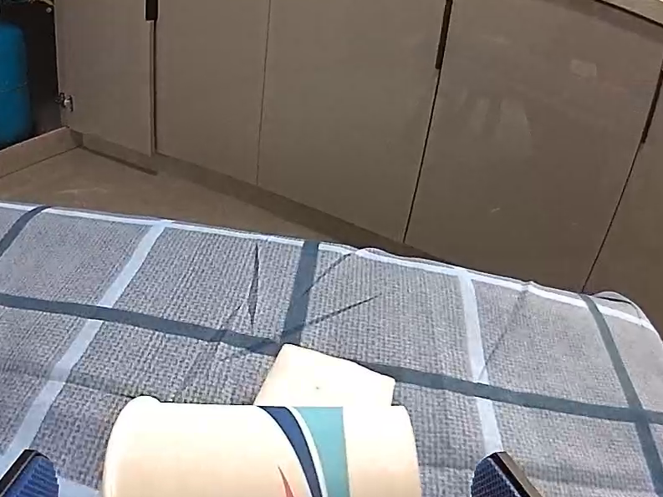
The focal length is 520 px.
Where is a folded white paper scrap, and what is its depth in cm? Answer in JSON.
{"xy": [328, 379], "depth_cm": 21.5}
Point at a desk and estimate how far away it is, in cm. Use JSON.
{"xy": [554, 350], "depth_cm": 27.9}
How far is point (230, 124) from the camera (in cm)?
129.1
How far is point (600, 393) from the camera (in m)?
0.251
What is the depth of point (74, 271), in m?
0.309
